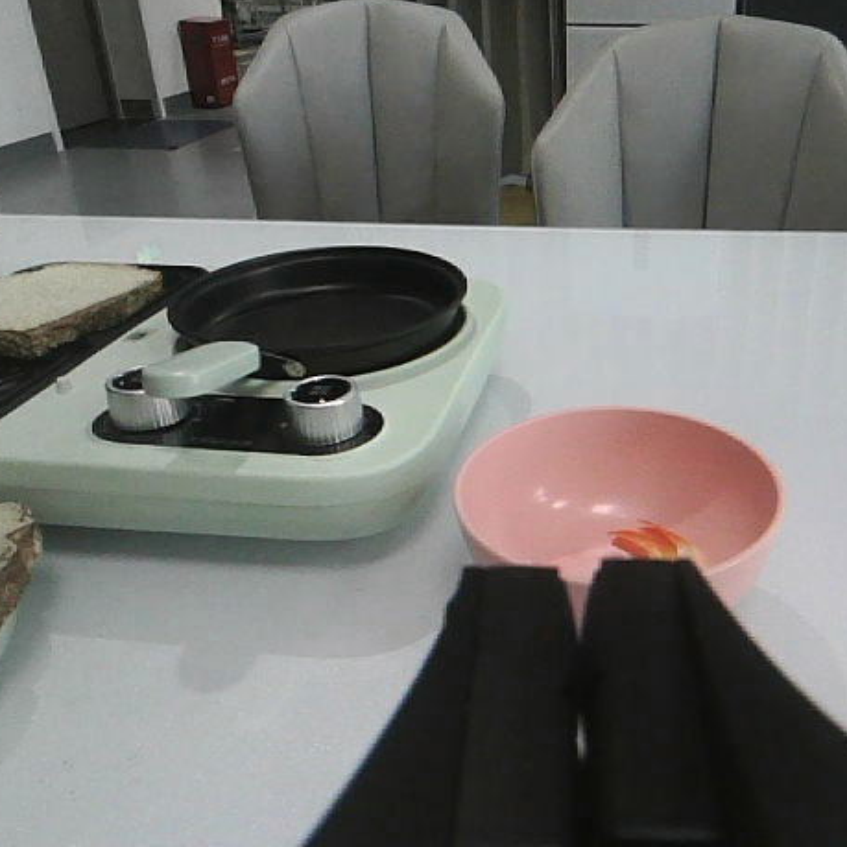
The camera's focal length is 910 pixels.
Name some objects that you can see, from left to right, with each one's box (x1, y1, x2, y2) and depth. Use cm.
- black frying pan: [168, 245, 467, 378]; 55.8 cm
- pink bowl: [456, 408, 782, 616]; 41.7 cm
- orange food piece: [609, 520, 701, 561]; 40.4 cm

